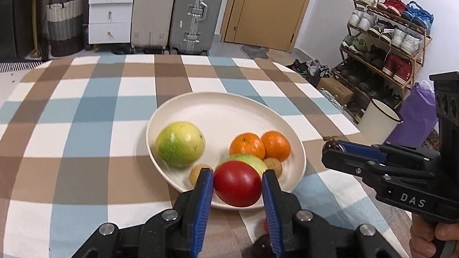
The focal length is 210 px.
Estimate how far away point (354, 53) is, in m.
1.536
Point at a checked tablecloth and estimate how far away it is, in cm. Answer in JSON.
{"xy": [71, 144], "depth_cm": 21.7}
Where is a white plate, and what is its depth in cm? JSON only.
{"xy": [215, 110], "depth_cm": 33.7}
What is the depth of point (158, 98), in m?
0.348
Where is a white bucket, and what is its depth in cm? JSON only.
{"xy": [379, 117], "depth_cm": 113.2}
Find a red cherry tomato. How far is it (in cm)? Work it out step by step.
Pixel: (238, 183)
Opposite edges: (237, 160), (237, 207)
Size in the image = 207 - 160 = 47 px
True size ≈ 3.0 cm
Distance from the camera = focal length × true size / size in the image = 210 × 3.0 / 47 = 13.4 cm
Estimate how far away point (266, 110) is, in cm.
35.2
